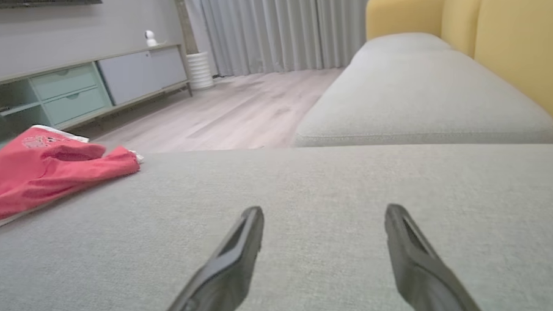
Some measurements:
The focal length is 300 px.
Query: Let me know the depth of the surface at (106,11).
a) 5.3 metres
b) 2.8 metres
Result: b)
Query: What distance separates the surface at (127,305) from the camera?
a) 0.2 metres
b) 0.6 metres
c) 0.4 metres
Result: a)
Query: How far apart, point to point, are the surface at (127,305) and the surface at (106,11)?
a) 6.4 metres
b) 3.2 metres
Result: b)
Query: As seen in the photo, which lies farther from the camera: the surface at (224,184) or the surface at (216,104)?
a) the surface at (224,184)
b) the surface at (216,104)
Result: b)
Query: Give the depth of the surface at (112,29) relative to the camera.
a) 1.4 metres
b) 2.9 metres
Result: b)
